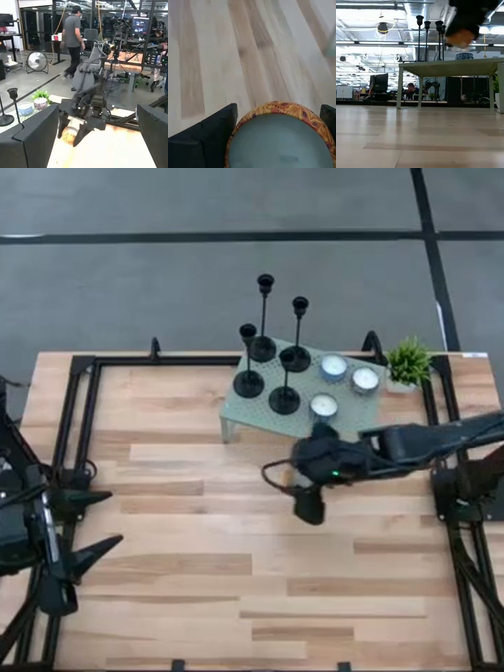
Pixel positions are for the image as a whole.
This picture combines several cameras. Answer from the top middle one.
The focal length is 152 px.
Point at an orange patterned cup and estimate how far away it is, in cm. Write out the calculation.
Location: (281, 135)
Edges: (231, 134), (331, 134)
Apparent span = 331 - 231 = 100 px
True span ≈ 5.2 cm
Depth = focal length × true span / apparent span = 152 × 5.2 / 100 = 7.9 cm
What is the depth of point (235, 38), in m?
0.365
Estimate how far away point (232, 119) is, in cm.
9.2
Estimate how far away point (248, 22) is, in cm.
38.2
